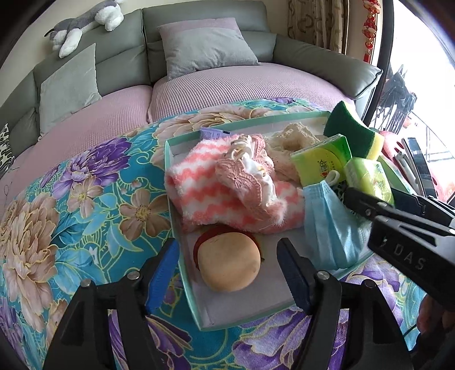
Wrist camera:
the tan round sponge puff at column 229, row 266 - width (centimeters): 5.1
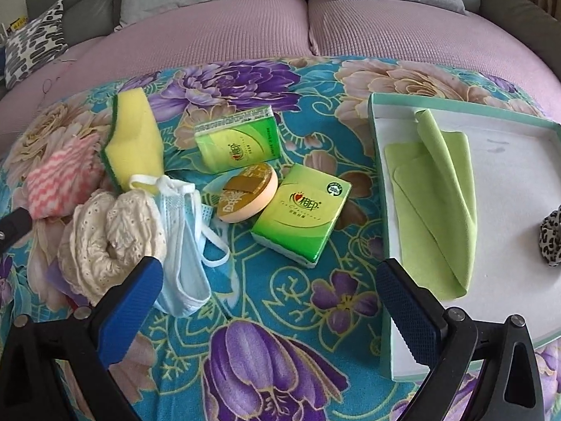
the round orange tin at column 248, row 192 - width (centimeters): 5.1
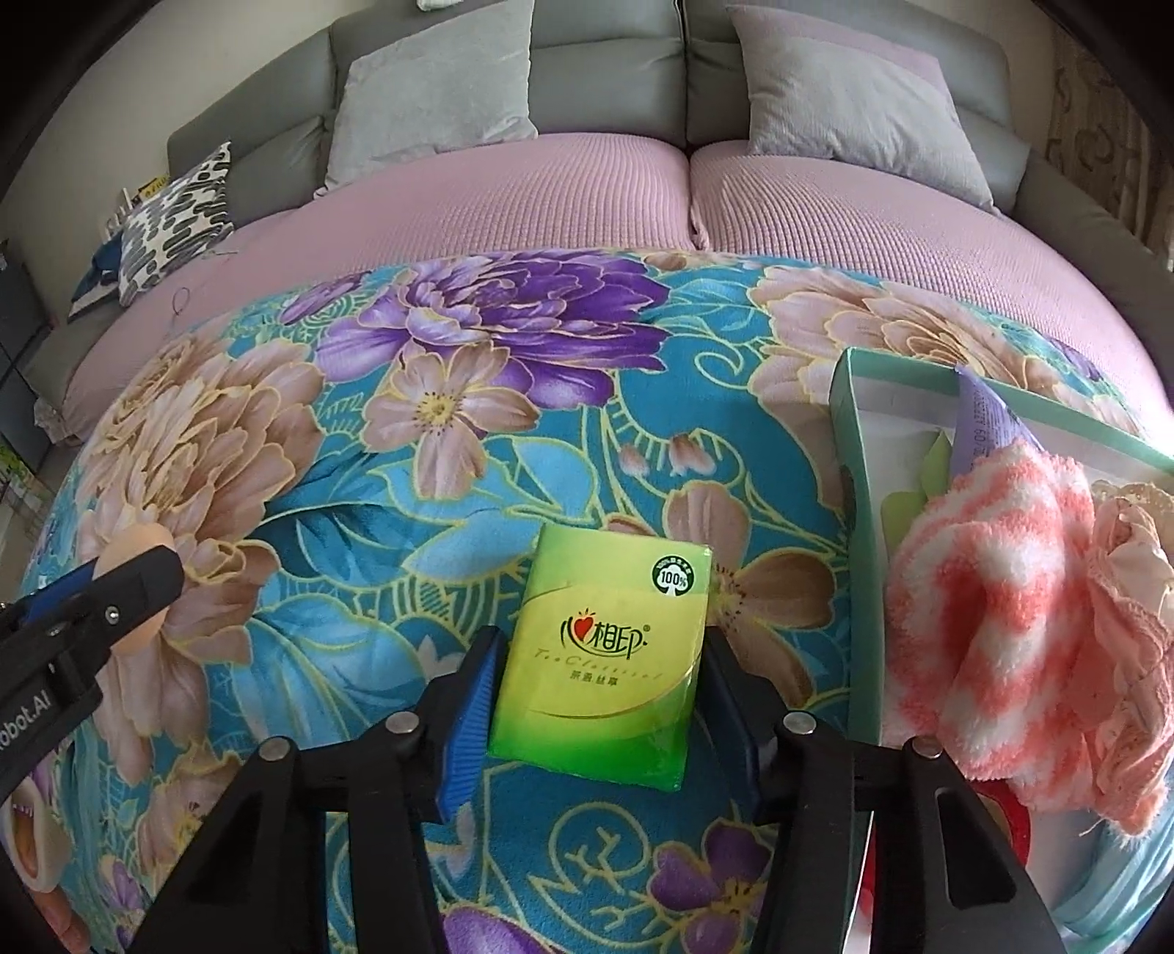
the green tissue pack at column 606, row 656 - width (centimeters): 4.5
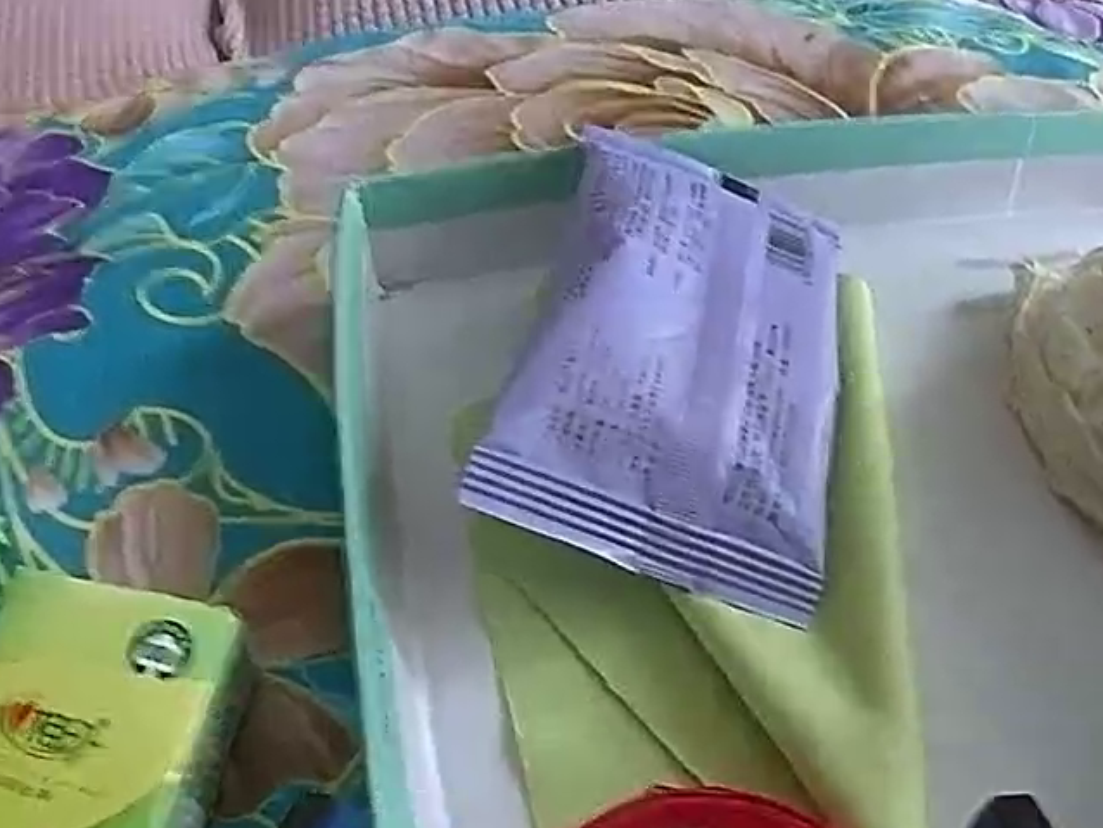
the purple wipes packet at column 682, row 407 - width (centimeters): 5.6
